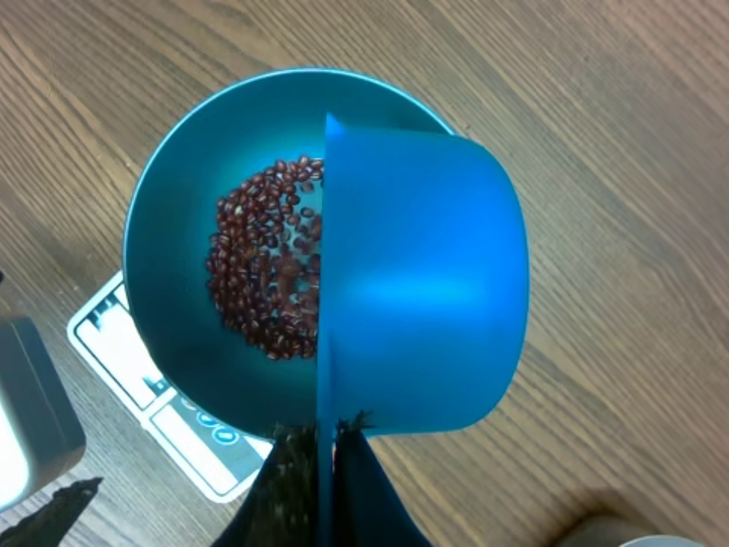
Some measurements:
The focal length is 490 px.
What's the depth to the blue bowl at [255, 123] (centimetres)?
=> It's roughly 24.5 centimetres from the lens.
Can you see if the white scale at [219, 455] is left of the fingertips?
=> yes
What forward advance puts the fingertips level with the white scale at [219, 455] (centimetres)?
=> The white scale at [219, 455] is 15.8 centimetres ahead.
For the gripper to line up with the white scale at [219, 455], what vertical move in the gripper's own frame is needed (centimetres)?
=> Looks like 15.9 centimetres down.
Left or right of the claw is the blue bowl at [255, 123]?
=> Left, as far as I can tell.
